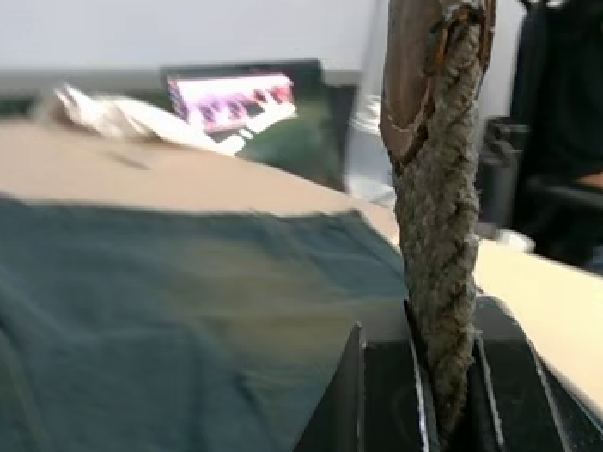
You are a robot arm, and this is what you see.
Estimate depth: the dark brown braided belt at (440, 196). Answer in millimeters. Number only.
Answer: 71
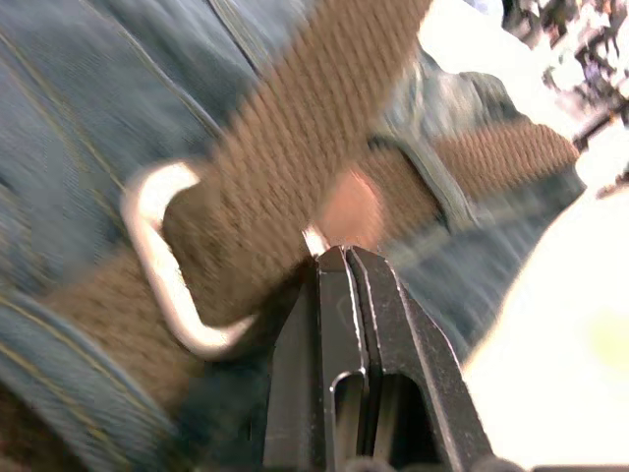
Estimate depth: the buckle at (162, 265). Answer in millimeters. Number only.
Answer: 80
